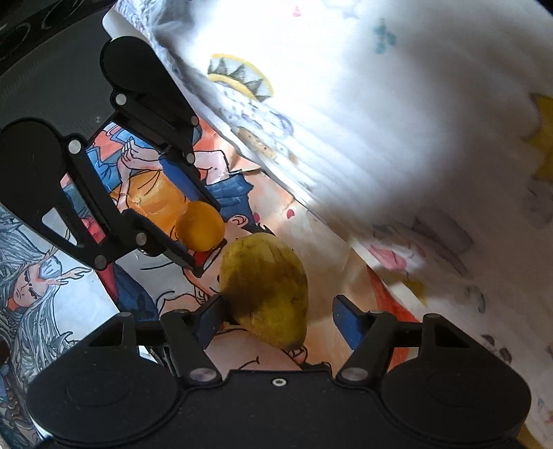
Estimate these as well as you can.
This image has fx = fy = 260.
From the camera, how far is the surface at [230, 57]? No need to be exact.
Answer:
That's 88 millimetres.
How far does the camera sit from the surface at [259, 86]? No need to be exact.
Answer:
Somewhere near 91 millimetres.
i need the depth for the surface at [364, 237]
No need to be exact.
Answer:
135 millimetres or so.
